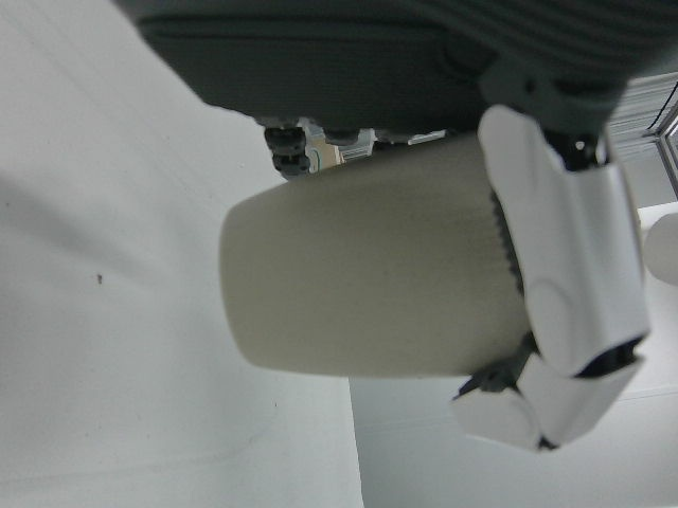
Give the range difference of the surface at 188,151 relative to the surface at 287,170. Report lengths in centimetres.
32.9
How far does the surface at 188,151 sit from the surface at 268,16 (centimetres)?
46.4
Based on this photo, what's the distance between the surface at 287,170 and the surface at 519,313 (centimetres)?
10.4
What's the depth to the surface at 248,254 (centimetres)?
13.4
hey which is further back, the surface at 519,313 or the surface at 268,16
surface at 519,313
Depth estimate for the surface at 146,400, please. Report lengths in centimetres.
36.3
